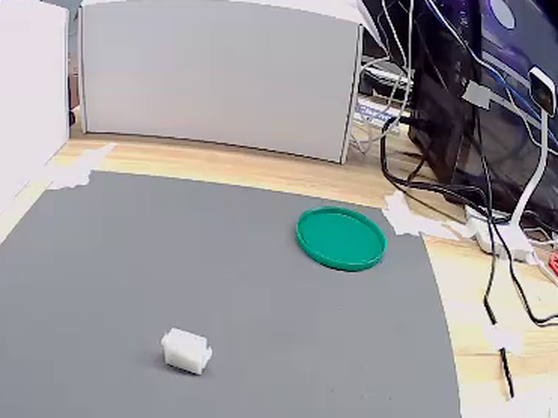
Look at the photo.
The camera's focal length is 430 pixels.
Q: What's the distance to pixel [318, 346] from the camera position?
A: About 27.6 centimeters
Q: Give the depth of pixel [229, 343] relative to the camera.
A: About 26.8 centimeters
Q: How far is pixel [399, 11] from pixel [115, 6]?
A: About 41.0 centimeters
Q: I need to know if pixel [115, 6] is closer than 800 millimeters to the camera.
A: Yes
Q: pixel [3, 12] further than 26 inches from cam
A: No
